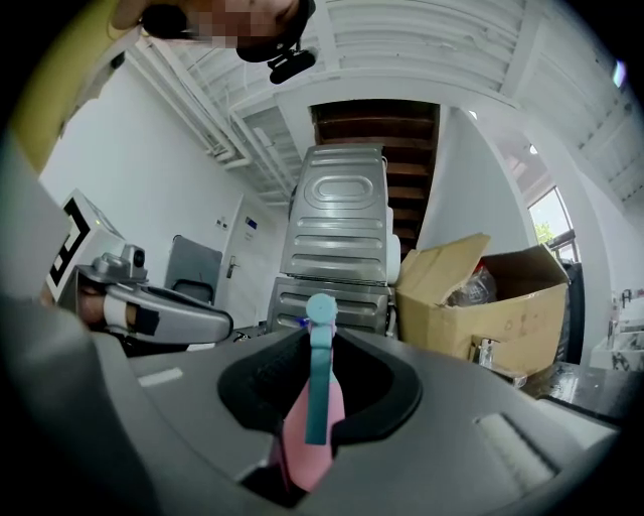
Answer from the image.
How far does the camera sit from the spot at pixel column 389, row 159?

About 137.5cm

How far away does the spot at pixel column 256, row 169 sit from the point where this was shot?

About 205.7cm

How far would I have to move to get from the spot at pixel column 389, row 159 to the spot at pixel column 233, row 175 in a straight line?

About 208.4cm

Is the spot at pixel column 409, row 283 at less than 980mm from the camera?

Yes

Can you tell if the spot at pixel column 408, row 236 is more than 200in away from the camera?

No

